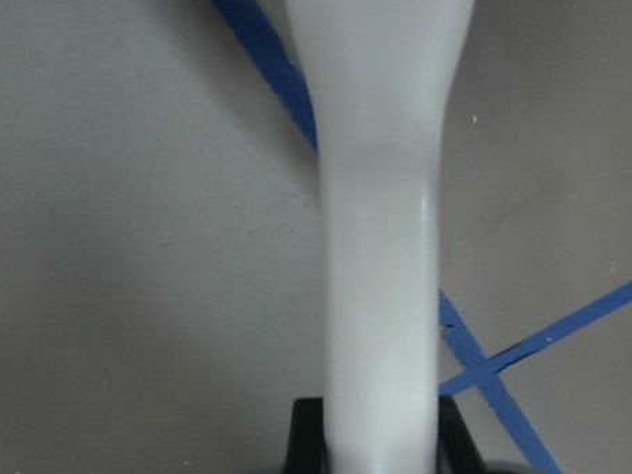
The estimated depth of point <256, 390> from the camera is 24.2 centimetres.
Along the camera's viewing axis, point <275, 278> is 21.4 centimetres out.
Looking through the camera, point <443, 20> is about 10.9 centimetres away.
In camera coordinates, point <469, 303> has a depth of 23.3 centimetres.
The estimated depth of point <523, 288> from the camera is 23.3 centimetres.
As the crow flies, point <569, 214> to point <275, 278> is 10.2 centimetres.
